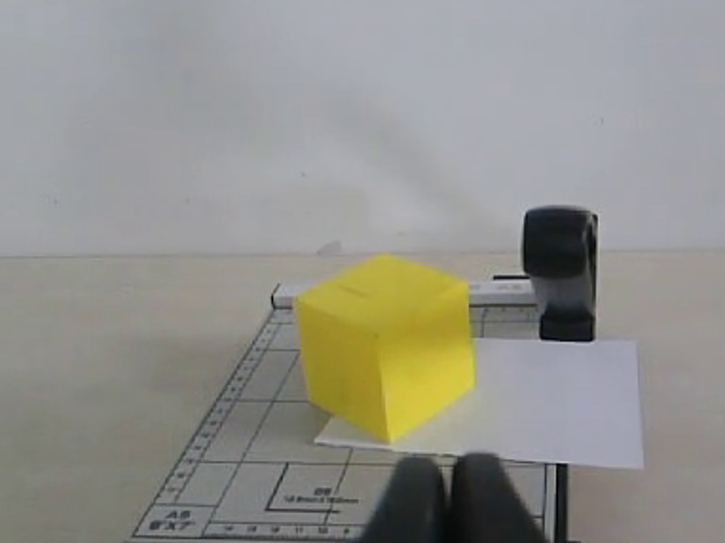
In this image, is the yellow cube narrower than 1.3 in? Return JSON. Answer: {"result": false}
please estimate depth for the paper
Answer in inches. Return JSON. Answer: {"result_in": 17.7}
